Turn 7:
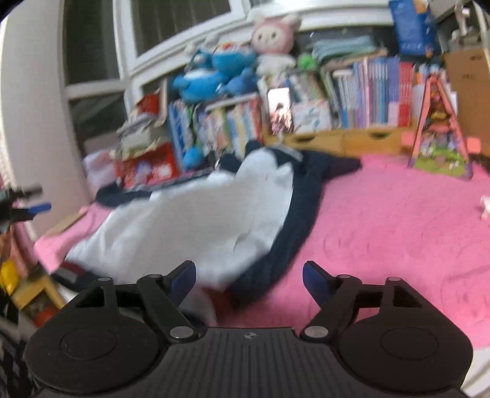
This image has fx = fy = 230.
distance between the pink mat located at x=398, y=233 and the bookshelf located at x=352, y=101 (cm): 48.3
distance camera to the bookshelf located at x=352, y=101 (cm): 57.1
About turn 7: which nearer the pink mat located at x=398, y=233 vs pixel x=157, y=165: pink mat located at x=398, y=233
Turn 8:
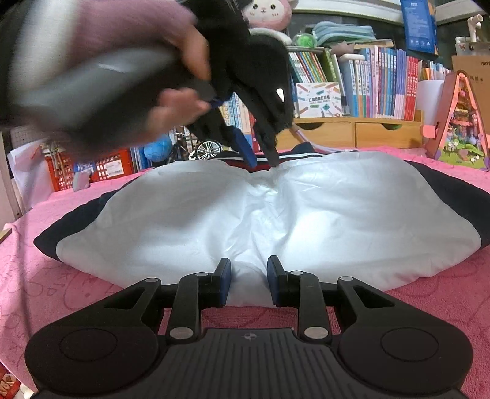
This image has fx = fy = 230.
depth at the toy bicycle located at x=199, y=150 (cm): 56.5
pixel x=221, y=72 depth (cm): 12.5
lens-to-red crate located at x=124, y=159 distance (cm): 55.0
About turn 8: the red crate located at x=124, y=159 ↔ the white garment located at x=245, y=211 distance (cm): 51.1
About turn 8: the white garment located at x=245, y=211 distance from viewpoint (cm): 19.5
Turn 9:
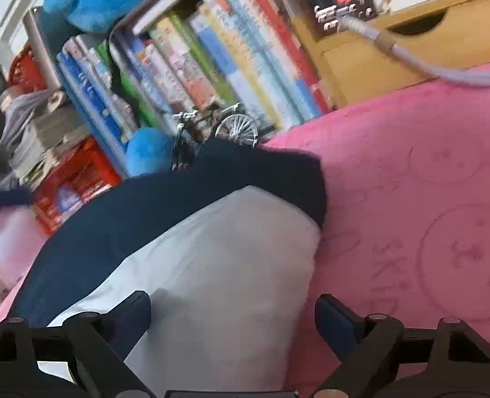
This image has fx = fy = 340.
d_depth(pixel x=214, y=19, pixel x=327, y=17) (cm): 6.7
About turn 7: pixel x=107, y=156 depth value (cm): 89.2
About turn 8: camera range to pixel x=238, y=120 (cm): 56.9
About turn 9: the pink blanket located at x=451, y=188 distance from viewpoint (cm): 17.7
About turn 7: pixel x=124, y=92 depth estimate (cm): 95.9
